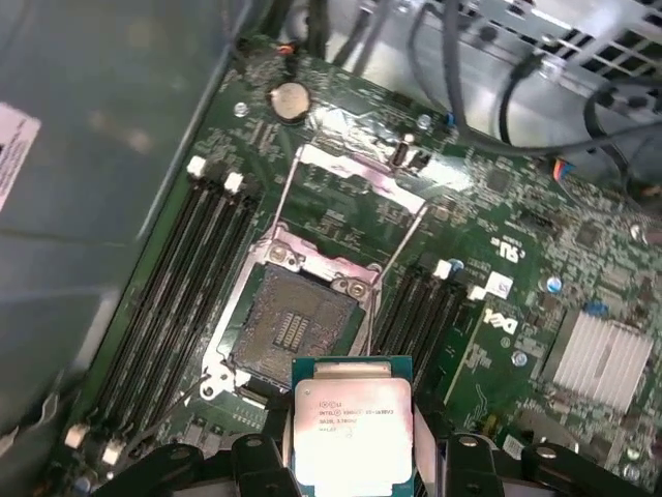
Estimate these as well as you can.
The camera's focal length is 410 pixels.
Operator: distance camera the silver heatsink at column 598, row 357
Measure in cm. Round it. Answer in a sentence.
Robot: The silver heatsink at column 598, row 357 has a depth from the camera of 22 centimeters.
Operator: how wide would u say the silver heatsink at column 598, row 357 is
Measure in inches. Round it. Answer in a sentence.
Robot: A grasp on the silver heatsink at column 598, row 357 requires a jaw opening of about 2 inches.
